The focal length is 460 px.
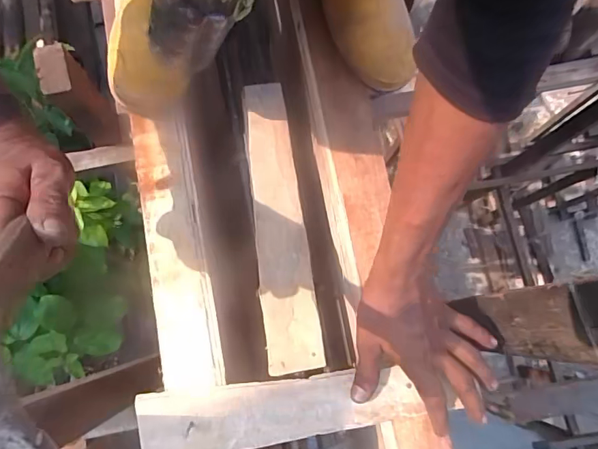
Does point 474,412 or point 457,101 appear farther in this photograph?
point 474,412

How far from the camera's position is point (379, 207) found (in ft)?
1.700

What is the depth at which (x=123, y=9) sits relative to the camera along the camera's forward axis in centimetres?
52.0

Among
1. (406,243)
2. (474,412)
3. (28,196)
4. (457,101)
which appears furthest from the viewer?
(474,412)

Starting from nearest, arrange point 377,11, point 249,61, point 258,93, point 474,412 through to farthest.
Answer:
point 474,412 → point 377,11 → point 258,93 → point 249,61

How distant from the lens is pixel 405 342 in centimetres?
43.1

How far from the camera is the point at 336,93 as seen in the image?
0.539 m

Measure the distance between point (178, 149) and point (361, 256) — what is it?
0.240 m

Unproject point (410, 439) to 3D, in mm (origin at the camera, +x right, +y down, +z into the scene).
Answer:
(115, 221, 479)

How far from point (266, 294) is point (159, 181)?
176 millimetres

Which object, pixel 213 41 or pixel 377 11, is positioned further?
pixel 377 11

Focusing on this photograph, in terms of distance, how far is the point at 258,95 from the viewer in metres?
0.564

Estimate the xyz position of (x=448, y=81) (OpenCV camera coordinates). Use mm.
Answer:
(107, -103, 338)

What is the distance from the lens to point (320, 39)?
21.67 inches

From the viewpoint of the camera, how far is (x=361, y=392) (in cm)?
45.5

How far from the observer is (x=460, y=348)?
45.5 cm

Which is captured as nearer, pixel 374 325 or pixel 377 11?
pixel 374 325

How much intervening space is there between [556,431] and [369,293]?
1.974m

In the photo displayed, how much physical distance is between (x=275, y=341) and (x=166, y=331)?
12.0 cm

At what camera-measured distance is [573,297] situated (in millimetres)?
374

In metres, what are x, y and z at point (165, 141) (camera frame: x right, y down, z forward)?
(-0.155, -0.096, 0.528)

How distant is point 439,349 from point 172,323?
0.275 meters

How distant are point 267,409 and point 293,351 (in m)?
0.072
